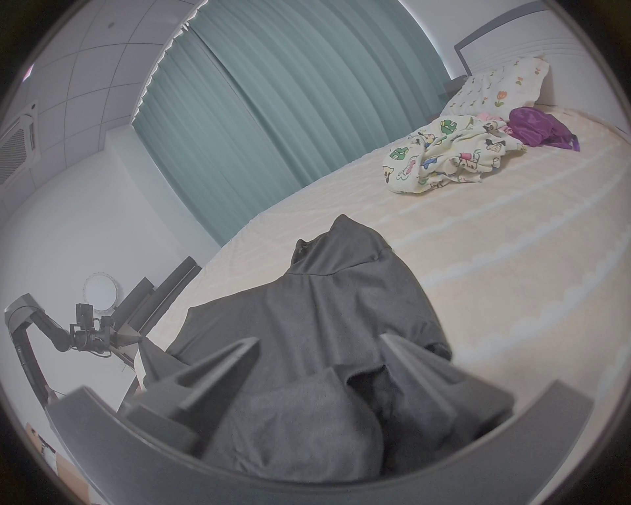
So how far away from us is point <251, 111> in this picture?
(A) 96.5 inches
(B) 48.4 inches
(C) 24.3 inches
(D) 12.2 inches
(B)
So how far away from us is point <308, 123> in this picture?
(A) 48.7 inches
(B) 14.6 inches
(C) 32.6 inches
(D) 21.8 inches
(A)
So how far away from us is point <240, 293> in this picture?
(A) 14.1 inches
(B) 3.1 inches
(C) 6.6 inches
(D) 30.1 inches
(A)
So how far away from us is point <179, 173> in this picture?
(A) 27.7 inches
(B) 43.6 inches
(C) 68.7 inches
(C)
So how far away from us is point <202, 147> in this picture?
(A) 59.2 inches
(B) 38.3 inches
(A)
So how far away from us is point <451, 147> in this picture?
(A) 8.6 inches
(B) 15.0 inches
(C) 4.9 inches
(A)
